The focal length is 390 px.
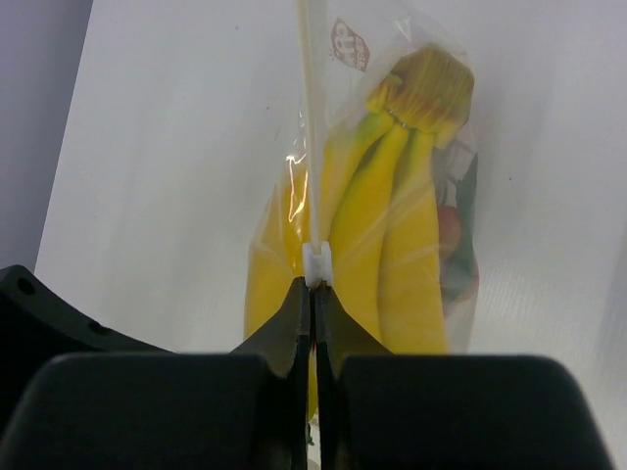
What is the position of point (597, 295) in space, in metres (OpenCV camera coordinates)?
(0.218, 0.044, 0.295)

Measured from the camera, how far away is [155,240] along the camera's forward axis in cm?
46.1

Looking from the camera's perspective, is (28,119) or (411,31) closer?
(411,31)

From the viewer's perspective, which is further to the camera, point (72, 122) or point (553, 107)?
point (72, 122)

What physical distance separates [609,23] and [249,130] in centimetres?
33.0

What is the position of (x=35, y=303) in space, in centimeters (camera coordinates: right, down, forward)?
(-10.9, 2.5, 14.7)

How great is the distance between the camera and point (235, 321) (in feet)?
1.36

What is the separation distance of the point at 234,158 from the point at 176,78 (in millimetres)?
134

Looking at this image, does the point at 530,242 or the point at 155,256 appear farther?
the point at 155,256

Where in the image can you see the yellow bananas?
[411,216]

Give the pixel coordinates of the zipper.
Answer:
[308,117]

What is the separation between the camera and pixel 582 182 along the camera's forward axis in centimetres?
30.2

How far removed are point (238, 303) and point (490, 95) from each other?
31.5cm

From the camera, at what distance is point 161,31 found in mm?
470

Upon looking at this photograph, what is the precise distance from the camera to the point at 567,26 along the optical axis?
12.19 inches

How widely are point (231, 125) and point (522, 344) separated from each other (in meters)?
0.36

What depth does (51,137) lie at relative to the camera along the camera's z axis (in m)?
0.56

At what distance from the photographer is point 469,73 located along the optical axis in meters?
0.34

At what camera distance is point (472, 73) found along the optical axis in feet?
1.10
